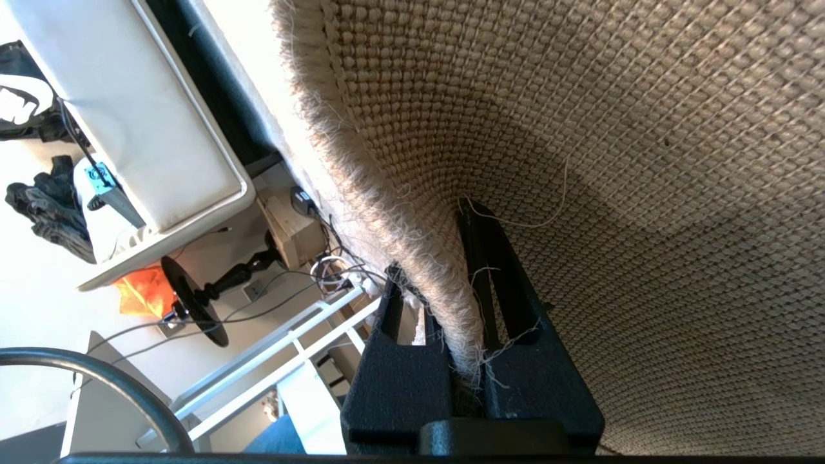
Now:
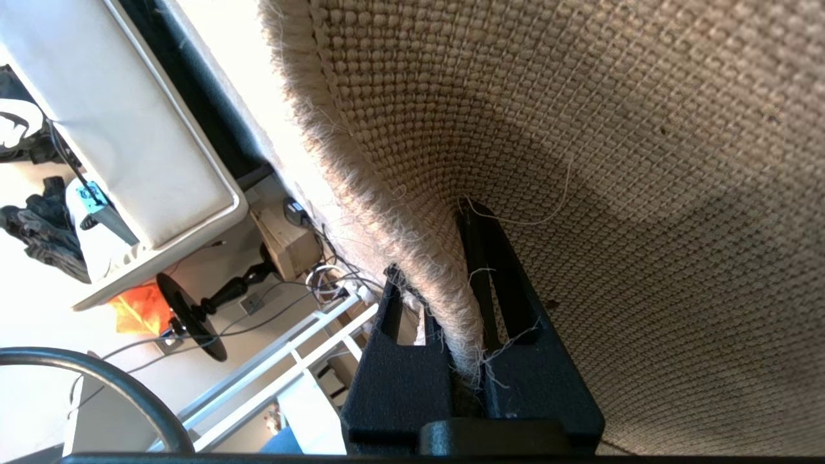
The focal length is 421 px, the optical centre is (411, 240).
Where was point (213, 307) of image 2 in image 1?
[216, 293]
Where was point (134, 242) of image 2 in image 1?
[140, 225]
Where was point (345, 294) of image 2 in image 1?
[349, 285]
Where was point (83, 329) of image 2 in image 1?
[86, 309]
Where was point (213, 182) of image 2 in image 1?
[221, 168]
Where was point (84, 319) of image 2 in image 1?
[87, 298]
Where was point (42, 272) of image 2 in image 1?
[47, 250]
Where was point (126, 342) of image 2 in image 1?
[129, 324]
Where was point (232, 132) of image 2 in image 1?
[242, 118]
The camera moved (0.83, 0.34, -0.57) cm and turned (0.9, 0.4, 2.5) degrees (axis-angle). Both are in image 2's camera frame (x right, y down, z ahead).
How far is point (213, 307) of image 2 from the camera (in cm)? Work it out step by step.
Match in image 1: (216, 293)
Lens distortion: small
Corrected for the turn = (216, 293) rotated by (-0.9, -0.4, -2.5) degrees = (215, 308)
Parallax in x = 215 - 213 = 2 px, too small to triangulate
Depth: about 170.3 cm
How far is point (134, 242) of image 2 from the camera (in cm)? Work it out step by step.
Match in image 1: (140, 225)
Lens distortion: small
Corrected for the turn = (140, 225) rotated by (-0.9, -0.4, -2.5) degrees = (136, 244)
Parallax in x = 136 - 134 = 2 px, too small to triangulate
Depth: about 116.5 cm
